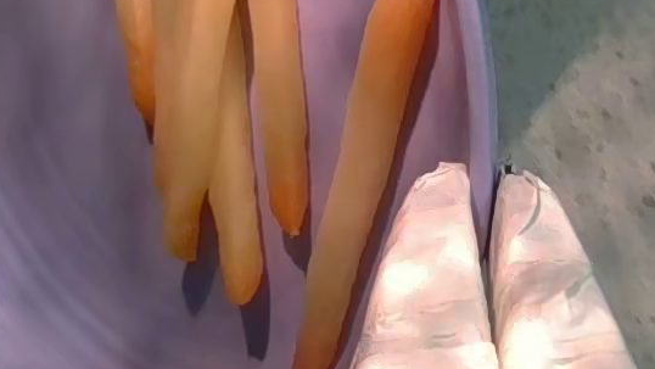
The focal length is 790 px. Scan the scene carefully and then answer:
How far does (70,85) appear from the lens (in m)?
0.205

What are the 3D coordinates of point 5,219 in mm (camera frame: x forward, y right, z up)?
(218, -86, -10)

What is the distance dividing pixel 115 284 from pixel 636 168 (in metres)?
0.144

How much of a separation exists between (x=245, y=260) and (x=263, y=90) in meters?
0.037

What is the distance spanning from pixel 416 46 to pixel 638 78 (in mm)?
103

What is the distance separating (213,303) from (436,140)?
8.1 cm

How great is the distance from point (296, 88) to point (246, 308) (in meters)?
0.055

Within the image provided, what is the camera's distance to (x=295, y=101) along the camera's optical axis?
16.0cm

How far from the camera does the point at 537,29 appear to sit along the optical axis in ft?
0.717

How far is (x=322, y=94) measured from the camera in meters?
0.159

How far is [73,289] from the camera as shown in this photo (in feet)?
0.696

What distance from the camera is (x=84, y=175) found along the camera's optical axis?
0.686 ft

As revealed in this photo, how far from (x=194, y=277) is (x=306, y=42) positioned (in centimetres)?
6.8

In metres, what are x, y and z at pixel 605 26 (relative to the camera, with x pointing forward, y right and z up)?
(0.209, 0.075, 0.043)

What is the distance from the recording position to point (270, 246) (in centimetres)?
17.8

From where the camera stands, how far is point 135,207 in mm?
203

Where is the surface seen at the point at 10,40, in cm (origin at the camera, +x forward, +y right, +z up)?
(20.8, -7.9, 3.6)

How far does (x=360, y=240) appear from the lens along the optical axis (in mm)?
148
